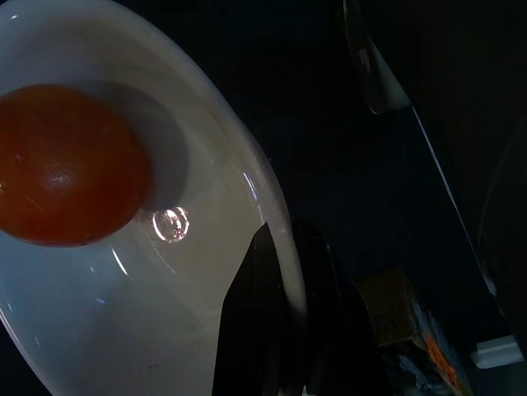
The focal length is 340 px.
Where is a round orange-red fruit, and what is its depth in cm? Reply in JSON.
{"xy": [71, 166], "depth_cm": 9.9}
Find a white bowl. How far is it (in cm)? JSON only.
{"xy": [165, 281], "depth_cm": 15.3}
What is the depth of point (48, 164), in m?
0.10
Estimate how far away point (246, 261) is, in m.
0.07
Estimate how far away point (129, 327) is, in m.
0.16
